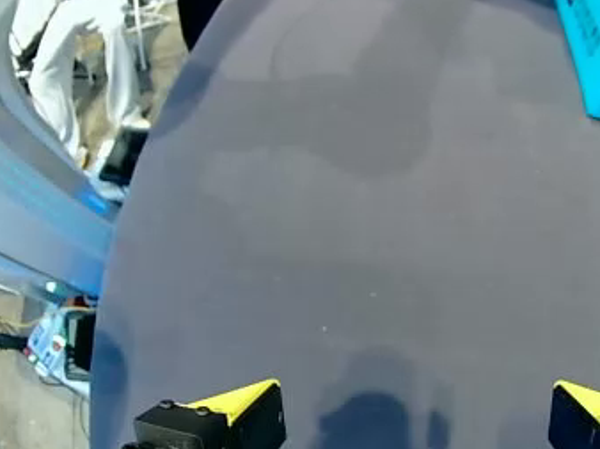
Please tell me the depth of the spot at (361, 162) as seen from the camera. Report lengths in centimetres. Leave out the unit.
43.9
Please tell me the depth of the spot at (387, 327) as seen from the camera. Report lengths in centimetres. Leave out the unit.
36.1
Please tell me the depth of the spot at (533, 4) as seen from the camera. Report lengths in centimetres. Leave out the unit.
51.4
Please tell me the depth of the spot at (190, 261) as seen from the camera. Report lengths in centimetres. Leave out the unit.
43.8
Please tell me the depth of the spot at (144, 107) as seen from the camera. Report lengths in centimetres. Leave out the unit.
167.7
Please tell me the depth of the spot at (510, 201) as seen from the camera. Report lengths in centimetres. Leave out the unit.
38.1
